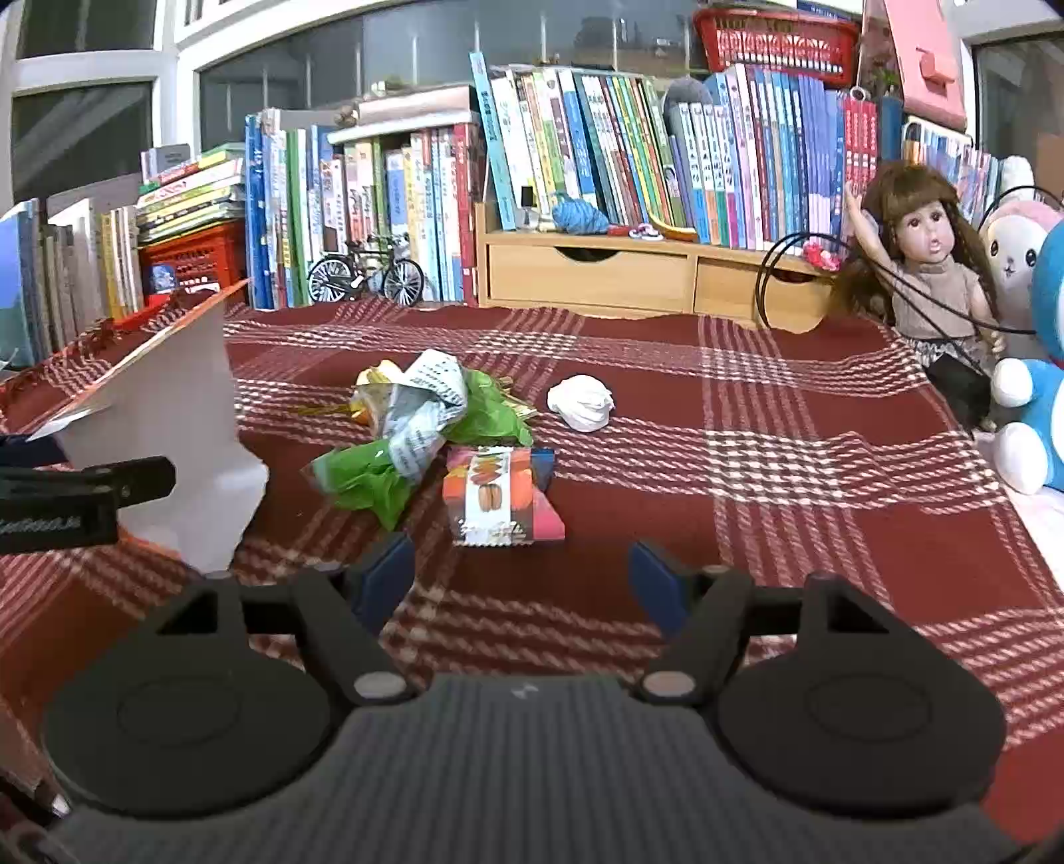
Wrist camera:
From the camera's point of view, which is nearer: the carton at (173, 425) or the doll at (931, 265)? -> the carton
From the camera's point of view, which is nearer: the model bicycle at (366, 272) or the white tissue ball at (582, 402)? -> the white tissue ball
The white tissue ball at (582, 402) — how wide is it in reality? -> 4.1 centimetres
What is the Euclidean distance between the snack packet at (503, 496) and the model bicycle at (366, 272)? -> 51.2 centimetres
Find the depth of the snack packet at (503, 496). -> 21.0 centimetres
